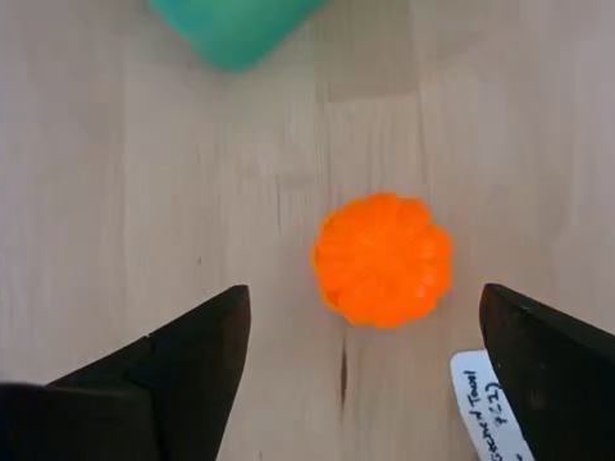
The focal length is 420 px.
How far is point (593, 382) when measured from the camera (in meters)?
0.06

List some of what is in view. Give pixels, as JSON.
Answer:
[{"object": "small paper tag", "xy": [492, 404]}]

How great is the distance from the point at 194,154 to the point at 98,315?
0.08 metres

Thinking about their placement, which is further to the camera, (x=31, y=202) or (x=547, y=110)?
(x=31, y=202)

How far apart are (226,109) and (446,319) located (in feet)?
0.45

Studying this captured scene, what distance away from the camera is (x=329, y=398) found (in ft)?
0.52

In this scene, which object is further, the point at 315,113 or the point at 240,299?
the point at 315,113

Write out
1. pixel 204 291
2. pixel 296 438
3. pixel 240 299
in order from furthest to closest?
pixel 204 291 → pixel 296 438 → pixel 240 299

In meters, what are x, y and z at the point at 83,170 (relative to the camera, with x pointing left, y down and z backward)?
(0.106, -0.028, -0.199)

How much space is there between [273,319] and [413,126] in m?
0.10

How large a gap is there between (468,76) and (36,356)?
23.1 cm

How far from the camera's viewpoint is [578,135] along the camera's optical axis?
16.9 centimetres

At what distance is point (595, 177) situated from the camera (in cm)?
16.5

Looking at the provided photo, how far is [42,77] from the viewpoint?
21.2 cm

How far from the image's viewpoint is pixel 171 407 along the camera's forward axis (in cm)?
6.1

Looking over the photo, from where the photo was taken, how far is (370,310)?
0.15 metres

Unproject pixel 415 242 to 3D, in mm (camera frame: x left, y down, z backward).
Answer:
(-39, 4, -148)

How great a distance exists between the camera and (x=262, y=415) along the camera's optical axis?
160 millimetres
